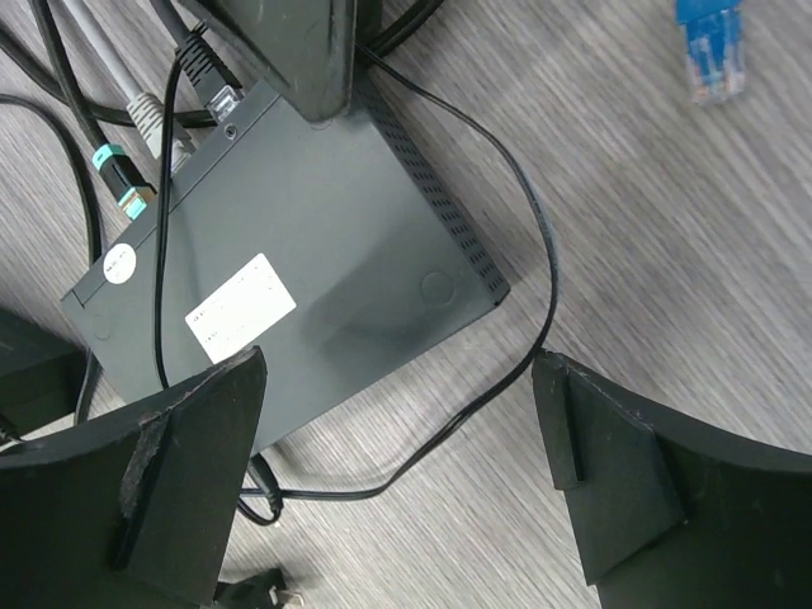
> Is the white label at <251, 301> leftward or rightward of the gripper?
left
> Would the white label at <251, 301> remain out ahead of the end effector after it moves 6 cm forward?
No.
